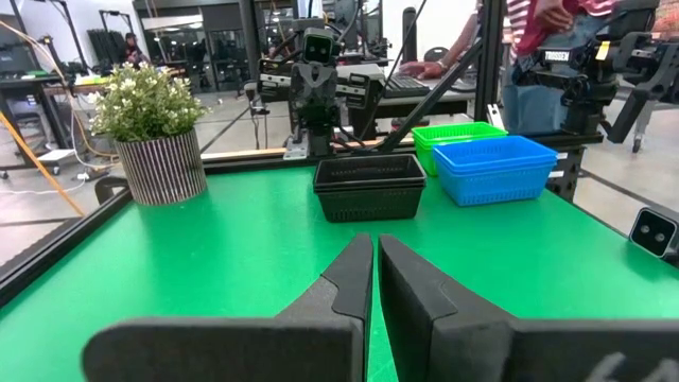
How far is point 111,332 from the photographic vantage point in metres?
0.036

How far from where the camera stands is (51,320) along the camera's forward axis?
0.346 metres

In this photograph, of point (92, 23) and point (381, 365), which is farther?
point (92, 23)

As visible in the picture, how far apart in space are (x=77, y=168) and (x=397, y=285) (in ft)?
13.125

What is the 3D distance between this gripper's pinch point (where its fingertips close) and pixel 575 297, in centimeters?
30.8

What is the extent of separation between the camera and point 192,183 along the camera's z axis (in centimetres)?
62.5

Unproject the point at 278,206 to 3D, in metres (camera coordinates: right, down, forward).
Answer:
(-0.105, 0.020, 0.565)

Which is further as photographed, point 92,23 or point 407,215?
point 92,23

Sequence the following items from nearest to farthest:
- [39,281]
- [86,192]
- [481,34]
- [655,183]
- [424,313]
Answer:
[424,313]
[39,281]
[481,34]
[655,183]
[86,192]

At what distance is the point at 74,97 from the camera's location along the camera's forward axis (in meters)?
2.874

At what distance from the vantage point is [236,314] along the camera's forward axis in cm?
33.6

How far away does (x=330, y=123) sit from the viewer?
0.734 m

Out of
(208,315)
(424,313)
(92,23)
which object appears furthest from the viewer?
(92,23)

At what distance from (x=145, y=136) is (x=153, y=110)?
46mm

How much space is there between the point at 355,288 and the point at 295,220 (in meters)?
0.448

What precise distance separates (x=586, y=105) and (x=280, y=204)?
679 mm

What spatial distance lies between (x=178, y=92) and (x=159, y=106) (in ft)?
0.136

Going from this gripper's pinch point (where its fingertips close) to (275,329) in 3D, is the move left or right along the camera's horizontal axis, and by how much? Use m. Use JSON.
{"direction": "left", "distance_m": 0.017}

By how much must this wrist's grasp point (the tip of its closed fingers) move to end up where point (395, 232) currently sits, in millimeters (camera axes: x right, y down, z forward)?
(60, 32, 347)

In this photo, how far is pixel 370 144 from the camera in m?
0.796

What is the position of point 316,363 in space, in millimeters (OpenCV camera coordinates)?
(-3, 18, 36)

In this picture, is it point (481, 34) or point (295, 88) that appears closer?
point (295, 88)

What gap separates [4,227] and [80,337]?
3.075 meters

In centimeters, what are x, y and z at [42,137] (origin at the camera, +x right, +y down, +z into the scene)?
(-293.7, -55.6, 333.0)

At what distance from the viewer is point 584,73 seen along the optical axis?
0.713m

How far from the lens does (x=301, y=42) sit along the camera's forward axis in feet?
1.969

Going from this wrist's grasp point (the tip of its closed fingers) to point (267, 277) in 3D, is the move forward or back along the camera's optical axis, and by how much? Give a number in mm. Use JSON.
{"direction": "forward", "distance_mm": 279}
